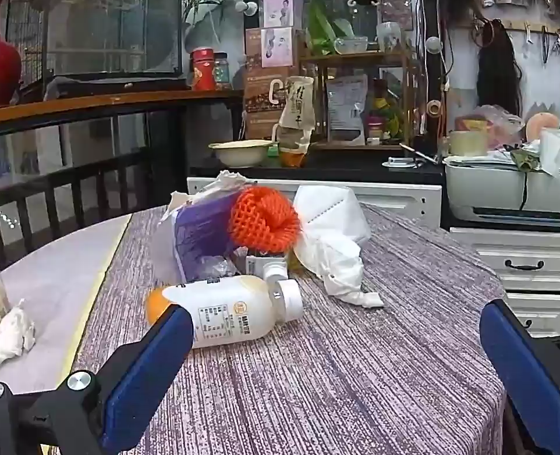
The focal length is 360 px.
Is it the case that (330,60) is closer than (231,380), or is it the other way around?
(231,380)

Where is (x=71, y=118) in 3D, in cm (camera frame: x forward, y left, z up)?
(82.7, 58.3, 27.8)

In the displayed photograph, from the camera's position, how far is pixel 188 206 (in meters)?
0.36

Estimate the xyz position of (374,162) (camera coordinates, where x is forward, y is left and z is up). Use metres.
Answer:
(0.967, -0.262, 0.182)

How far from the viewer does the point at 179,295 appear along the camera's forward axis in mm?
301

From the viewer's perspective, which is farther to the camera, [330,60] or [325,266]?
[330,60]

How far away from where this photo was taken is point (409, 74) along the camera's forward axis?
93.3 centimetres

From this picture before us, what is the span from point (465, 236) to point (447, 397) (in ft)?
2.28

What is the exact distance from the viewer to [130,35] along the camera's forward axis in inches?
49.54

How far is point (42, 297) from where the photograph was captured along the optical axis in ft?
1.37

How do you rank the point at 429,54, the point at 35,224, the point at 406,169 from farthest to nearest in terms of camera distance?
the point at 35,224 > the point at 429,54 > the point at 406,169

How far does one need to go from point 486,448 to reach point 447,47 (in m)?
1.18

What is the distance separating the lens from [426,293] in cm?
37.6

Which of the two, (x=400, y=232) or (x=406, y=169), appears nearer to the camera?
(x=400, y=232)

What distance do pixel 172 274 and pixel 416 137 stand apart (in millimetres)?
972

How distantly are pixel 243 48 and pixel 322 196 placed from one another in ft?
3.76

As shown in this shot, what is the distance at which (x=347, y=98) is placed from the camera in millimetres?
1064

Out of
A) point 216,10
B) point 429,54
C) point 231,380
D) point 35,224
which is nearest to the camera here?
point 231,380

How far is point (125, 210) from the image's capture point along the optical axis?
164.9cm

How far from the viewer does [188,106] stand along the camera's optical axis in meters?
1.58

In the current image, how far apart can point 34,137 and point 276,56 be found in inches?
40.35

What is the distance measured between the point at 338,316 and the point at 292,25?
3.762ft

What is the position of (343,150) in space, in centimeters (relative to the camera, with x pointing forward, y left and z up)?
(113.2, -20.5, 25.1)
